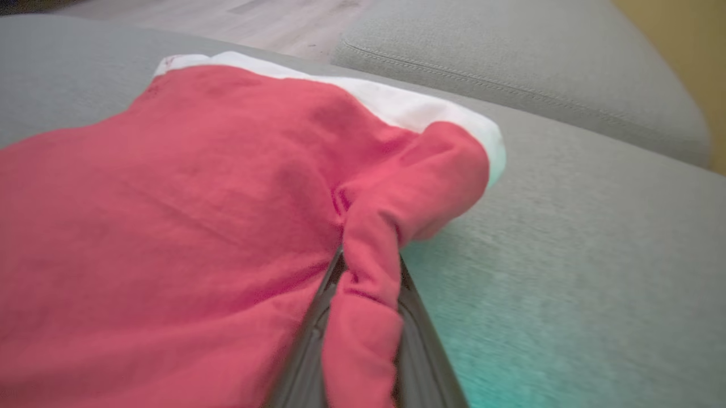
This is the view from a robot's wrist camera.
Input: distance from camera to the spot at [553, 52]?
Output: It's 36.6 centimetres away.
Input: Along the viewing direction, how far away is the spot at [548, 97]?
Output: Its depth is about 34.4 centimetres.
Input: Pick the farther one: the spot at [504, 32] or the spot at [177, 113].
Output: The farther one is the spot at [504, 32].
